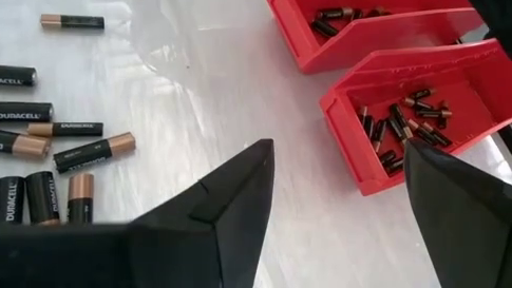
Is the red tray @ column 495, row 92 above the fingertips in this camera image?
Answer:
Yes.
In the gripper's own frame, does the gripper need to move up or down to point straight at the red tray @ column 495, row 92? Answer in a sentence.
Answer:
The gripper should go down.
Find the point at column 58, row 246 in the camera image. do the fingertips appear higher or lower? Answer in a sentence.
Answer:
In the camera image, the fingertips appear higher than the point at column 58, row 246.
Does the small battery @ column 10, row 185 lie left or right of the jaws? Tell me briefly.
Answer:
Left!
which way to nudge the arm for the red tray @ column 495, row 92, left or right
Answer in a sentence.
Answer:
I'm going with right.
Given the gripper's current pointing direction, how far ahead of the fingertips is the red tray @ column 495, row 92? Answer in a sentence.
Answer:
The red tray @ column 495, row 92 is 339 mm ahead.
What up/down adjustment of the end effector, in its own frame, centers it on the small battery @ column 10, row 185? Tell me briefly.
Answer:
About 66 mm down.
